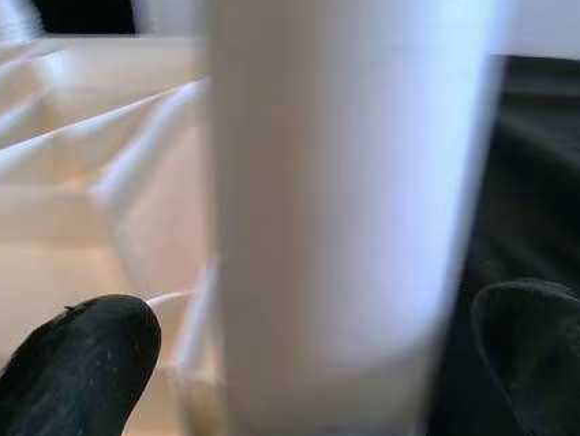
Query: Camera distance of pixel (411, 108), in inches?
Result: 2.5 in
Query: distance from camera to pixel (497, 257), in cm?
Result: 24.2 cm
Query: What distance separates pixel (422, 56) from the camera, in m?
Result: 0.062 m
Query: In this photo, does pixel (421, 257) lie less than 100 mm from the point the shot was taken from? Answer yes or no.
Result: Yes
